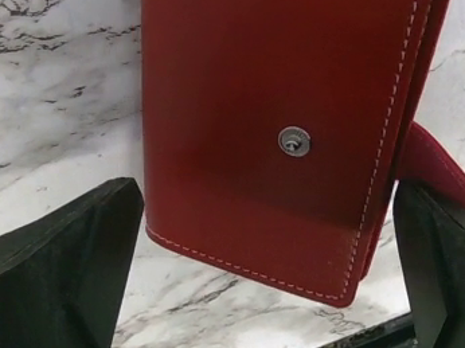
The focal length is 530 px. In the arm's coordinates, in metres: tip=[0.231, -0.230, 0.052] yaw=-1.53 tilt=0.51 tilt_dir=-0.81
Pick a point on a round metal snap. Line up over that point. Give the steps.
Round metal snap: at (294, 140)
Where the gripper would land: (265, 192)
Error right in the picture ~ 0.007 m
Error up in the picture ~ 0.019 m
Picture right, in the arm's axes = (cos(yaw), sin(yaw)) = (cos(-1.53), sin(-1.53)) = (0.041, -0.999)
Picture up, in the arm's axes = (-sin(yaw), cos(yaw)) = (0.999, 0.041)
Move = error right * picture right + error up * picture up = 0.007 * (0.041, -0.999) + 0.019 * (0.999, 0.041) = (0.019, -0.006) m
Target = tip + move = (0.231, -0.230) + (0.019, -0.006) = (0.250, -0.236) m
Distance to move = sqrt(0.019**2 + (-0.006)**2) = 0.01992 m
Lined up to begin with (within 0.02 m)? 0.01992 < 0.02, so yes
